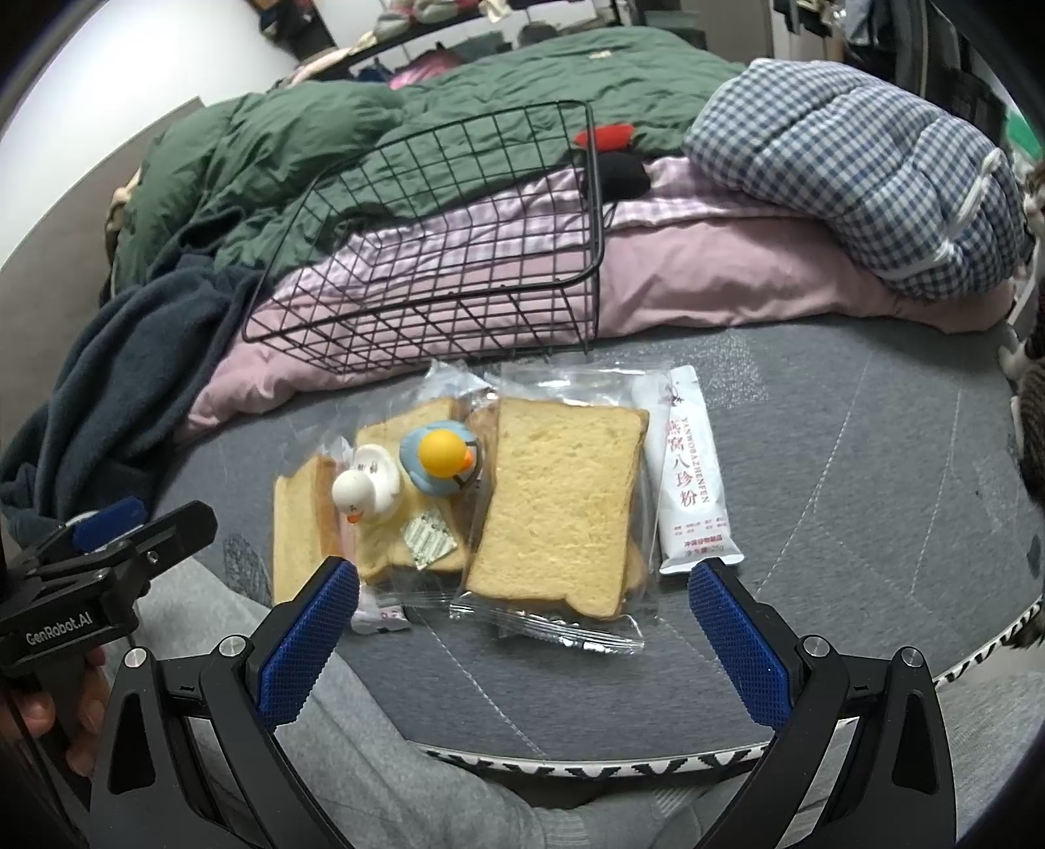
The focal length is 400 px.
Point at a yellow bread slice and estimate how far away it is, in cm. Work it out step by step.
Position in the image: (556, 541)
Opposite edges: (542, 602), (579, 406)
Apparent span = sqrt((579 - 542)**2 + (602 - 406)**2) = 199 px
Real span ~ 11.0 cm
Depth = focal length * real span / apparent span = 400 * 11.0 / 199 = 22.1 cm
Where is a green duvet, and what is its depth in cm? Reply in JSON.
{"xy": [252, 154], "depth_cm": 54.4}
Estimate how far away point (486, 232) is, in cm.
40.4
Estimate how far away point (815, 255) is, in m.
0.249
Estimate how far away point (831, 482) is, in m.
0.209
